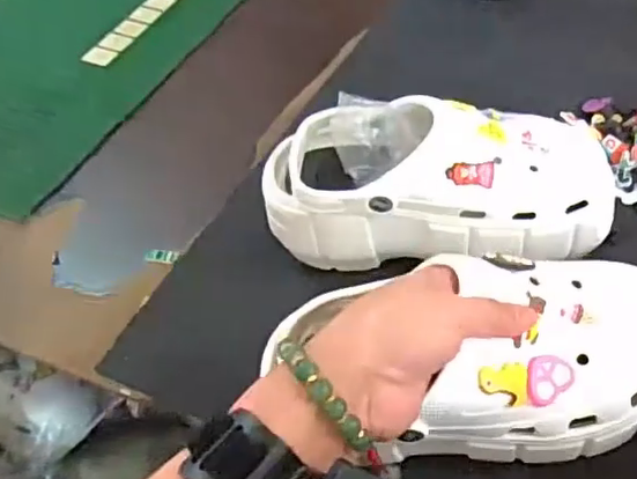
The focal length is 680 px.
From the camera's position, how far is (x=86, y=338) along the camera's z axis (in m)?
0.697

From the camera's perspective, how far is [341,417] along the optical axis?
0.982 ft

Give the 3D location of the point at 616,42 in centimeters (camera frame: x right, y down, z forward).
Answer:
(30.1, -19.9, 64.3)

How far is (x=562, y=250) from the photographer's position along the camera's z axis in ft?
1.508

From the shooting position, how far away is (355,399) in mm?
308

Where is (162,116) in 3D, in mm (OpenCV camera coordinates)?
(-191, -159, 948)

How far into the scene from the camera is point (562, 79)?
65.2 cm

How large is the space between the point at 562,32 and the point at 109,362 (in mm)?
528

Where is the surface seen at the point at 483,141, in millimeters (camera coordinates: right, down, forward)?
(113, -65, 443)

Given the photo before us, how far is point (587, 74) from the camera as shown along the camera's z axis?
0.640m

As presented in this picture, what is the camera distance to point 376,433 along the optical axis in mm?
320

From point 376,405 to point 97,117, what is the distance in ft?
2.269

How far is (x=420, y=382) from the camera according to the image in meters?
0.323

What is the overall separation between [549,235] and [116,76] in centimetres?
64.3

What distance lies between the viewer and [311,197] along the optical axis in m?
0.465
